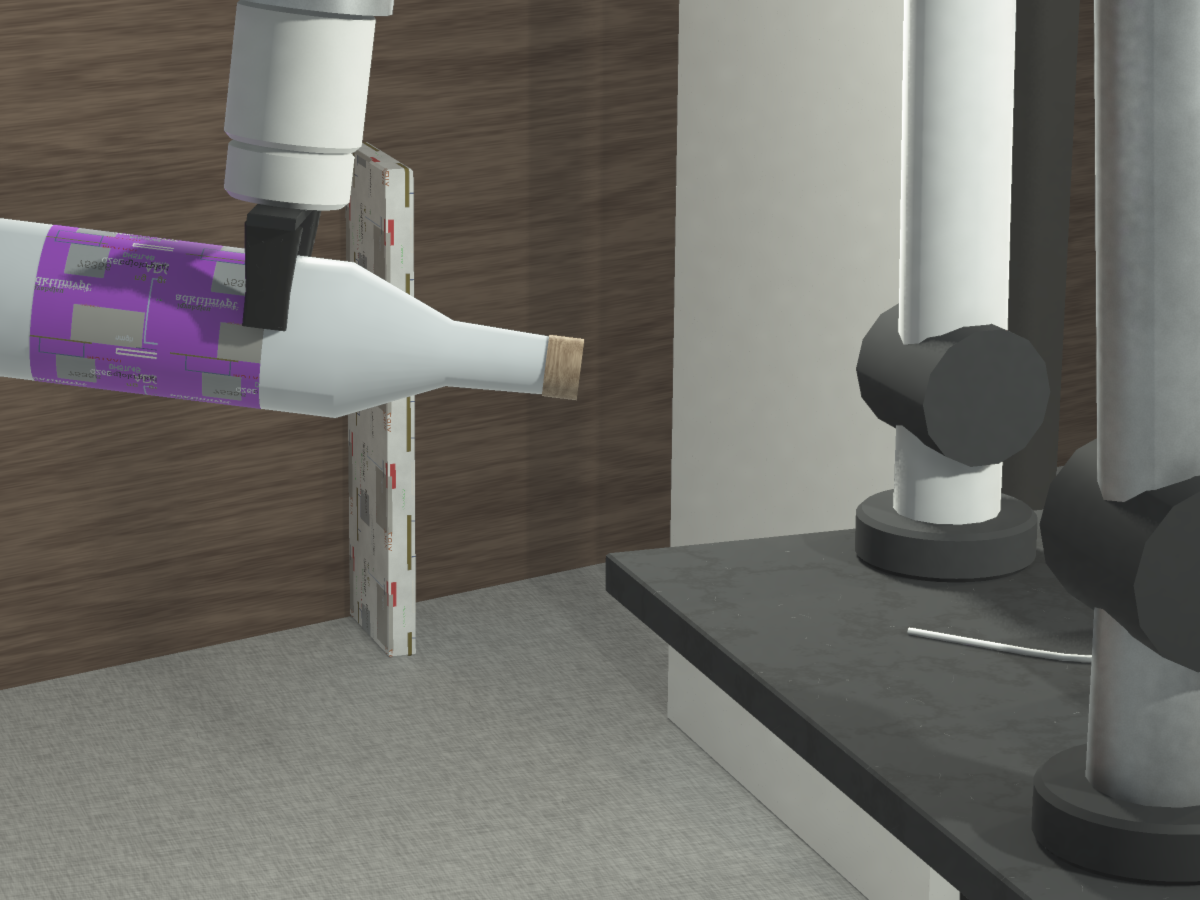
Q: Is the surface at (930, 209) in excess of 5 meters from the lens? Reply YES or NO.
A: NO
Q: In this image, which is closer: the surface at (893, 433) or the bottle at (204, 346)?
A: bottle at (204, 346)
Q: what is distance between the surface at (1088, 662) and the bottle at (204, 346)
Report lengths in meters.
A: 0.77
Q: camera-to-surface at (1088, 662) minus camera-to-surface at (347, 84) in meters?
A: 0.56
